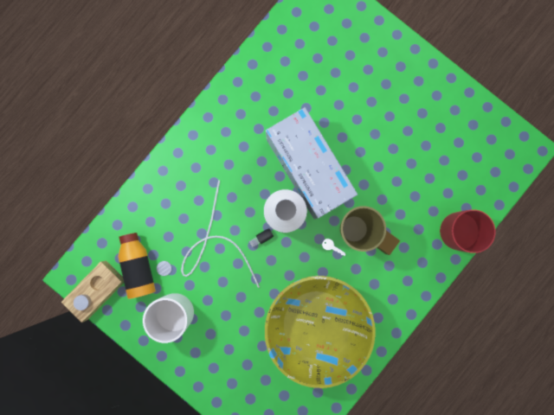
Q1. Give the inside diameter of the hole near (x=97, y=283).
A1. Approximately 24mm

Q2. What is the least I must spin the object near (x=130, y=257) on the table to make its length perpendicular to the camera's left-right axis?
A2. Approximately 16 deg

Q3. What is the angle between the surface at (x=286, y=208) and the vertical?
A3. Approximately 90 deg

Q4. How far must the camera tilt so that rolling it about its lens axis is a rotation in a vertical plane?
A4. Approximately 87 deg

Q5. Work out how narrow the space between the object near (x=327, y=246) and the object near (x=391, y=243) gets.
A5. Approximately 49mm

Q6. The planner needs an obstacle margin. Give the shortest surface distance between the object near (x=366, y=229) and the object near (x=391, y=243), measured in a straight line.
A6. Approximately 12mm

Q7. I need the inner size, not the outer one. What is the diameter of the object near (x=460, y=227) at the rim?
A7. Approximately 65mm

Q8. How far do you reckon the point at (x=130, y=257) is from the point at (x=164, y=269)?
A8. Approximately 67mm

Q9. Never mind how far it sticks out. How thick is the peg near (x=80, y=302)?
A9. Approximately 24mm

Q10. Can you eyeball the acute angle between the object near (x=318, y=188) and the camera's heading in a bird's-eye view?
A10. Approximately 32 deg

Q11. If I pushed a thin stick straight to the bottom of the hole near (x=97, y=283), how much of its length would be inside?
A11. Approximately 11mm

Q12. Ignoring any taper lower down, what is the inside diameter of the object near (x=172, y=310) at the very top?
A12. Approximately 63mm

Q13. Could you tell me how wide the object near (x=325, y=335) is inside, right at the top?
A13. Approximately 165mm

